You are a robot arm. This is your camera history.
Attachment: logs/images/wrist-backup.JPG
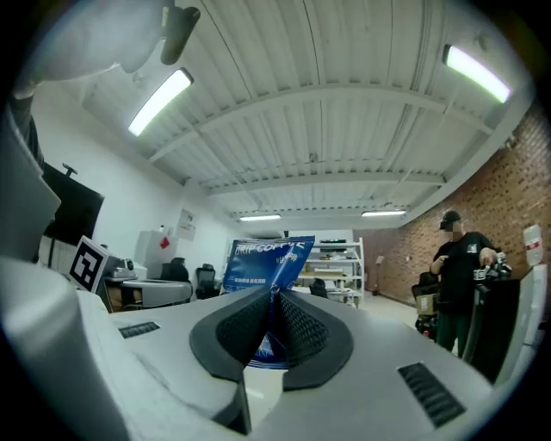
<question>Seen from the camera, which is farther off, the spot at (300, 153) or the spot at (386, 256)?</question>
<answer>spot at (386, 256)</answer>
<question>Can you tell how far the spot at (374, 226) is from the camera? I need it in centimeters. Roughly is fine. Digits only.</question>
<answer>431</answer>
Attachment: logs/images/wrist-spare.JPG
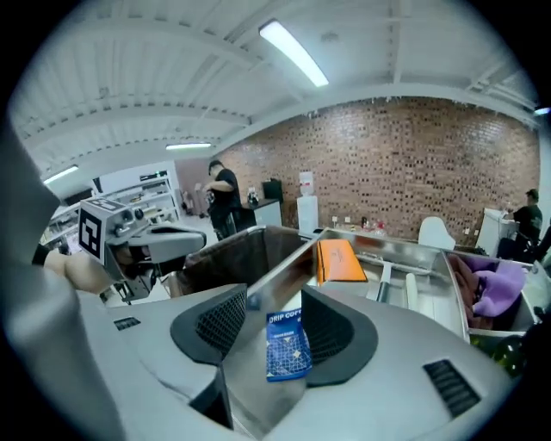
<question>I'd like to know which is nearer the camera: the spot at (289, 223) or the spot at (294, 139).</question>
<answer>spot at (294, 139)</answer>
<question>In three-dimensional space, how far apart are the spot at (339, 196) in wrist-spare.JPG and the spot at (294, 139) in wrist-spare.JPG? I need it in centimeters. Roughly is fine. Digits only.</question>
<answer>178</answer>
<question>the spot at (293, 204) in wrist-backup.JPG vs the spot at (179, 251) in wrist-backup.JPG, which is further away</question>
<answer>spot at (293, 204) in wrist-backup.JPG</answer>
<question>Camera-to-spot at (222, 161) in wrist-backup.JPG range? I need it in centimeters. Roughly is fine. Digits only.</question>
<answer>280</answer>
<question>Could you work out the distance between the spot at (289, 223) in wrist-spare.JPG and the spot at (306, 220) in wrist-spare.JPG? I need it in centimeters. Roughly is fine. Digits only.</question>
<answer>75</answer>
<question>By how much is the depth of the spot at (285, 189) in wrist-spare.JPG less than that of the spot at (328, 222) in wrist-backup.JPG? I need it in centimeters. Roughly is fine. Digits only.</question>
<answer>145</answer>
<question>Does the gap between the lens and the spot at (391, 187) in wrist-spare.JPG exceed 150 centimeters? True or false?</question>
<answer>true</answer>
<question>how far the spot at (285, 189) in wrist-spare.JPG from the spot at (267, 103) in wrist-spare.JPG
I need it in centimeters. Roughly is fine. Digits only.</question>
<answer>238</answer>
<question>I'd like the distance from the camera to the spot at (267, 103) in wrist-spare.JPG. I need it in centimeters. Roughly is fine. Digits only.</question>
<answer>266</answer>
